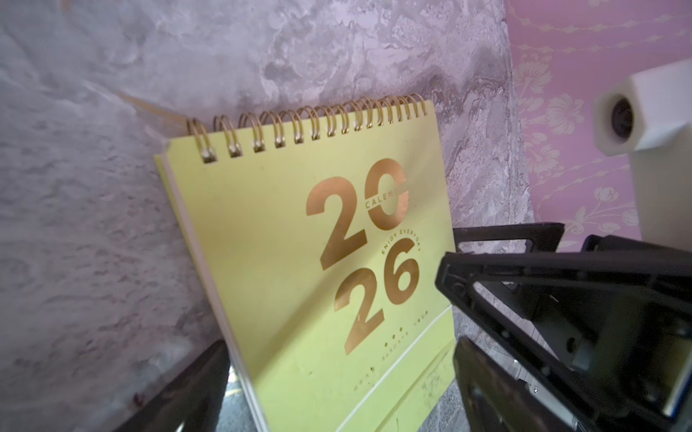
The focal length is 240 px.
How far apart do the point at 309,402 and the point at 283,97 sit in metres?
0.129

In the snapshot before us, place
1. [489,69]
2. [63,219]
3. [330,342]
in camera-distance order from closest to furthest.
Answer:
[63,219], [330,342], [489,69]

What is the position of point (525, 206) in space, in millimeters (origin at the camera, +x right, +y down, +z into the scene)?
(239, -8, 318)

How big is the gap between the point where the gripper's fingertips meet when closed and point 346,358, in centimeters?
3.2

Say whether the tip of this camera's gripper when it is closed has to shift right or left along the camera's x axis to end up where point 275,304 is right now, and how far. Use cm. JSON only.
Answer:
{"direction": "left", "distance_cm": 2.8}

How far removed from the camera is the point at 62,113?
2.69 inches

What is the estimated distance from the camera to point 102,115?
0.073 meters

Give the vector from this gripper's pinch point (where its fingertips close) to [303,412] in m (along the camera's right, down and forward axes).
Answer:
(-0.018, 0.033, 0.013)

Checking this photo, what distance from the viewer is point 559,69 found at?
0.305 m

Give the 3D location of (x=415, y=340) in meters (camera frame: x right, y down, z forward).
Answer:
(0.047, 0.078, 0.158)

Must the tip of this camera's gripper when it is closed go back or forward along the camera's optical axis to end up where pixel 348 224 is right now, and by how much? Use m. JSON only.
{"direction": "forward", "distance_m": 0.023}

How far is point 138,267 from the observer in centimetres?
8.0

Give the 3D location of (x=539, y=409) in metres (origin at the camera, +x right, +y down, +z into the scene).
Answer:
(0.049, 0.046, 0.061)

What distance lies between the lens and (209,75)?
0.090 metres

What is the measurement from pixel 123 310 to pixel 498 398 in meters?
0.118

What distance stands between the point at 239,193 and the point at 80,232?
0.148 ft

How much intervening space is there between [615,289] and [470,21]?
0.218 m

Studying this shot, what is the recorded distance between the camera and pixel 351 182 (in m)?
0.119

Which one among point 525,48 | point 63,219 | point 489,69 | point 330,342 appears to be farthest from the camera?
point 525,48

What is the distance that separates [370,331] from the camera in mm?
131

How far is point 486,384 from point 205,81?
13.5cm

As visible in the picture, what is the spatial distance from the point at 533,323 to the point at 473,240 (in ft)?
0.210

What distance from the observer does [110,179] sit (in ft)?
0.247

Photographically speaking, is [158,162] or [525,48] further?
[525,48]

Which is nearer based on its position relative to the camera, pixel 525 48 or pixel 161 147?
pixel 161 147

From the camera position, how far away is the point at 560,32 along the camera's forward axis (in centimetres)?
28.8

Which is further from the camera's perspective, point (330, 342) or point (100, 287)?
point (330, 342)
